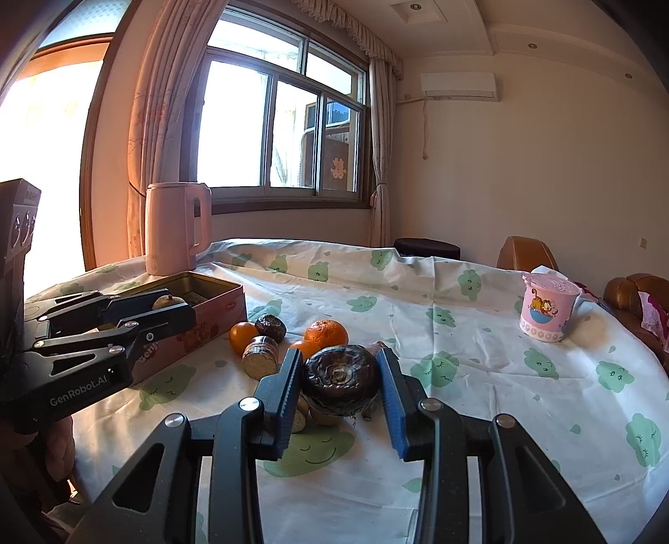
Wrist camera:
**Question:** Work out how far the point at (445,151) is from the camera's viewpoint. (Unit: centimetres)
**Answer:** 212

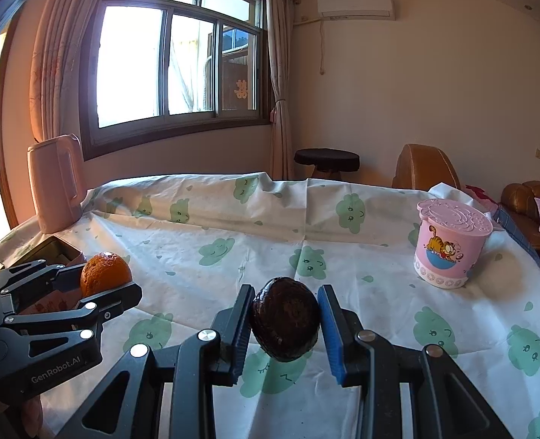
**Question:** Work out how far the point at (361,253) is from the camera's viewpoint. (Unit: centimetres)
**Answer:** 29

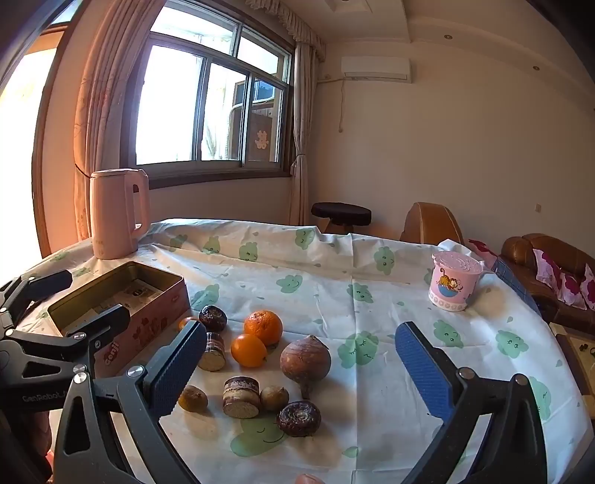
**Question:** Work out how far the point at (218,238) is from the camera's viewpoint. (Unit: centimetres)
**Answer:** 50

